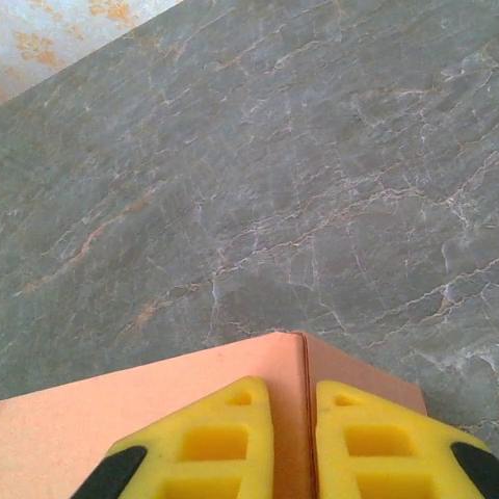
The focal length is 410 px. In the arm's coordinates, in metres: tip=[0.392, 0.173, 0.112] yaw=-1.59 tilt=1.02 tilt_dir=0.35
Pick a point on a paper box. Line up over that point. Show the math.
Paper box: at (35, 444)
Going straight down, the gripper lands at: (415, 420)
Gap right in the picture ≈ -0.092 m
Gap up in the picture ≈ -0.010 m
Picture right, in the arm's axes = (cos(yaw), sin(yaw)) = (cos(-1.59), sin(-1.59)) = (-0.019, -1.000)
Picture up, in the arm's axes = (-sin(yaw), cos(yaw)) = (1.000, -0.019)
Move = gap right × picture right + gap up × picture up = -0.092 × (-0.019, -1.000) + (-0.010) × (1.000, -0.019) = (-0.008, 0.092) m
Target = tip + move = (0.392, 0.173) + (-0.008, 0.092) = (0.384, 0.265) m
Distance to move = √((-0.008)² + 0.092²) = 0.092 m
Lined up to begin with (within 0.02 m)? 0.092 ≥ 0.02, so no
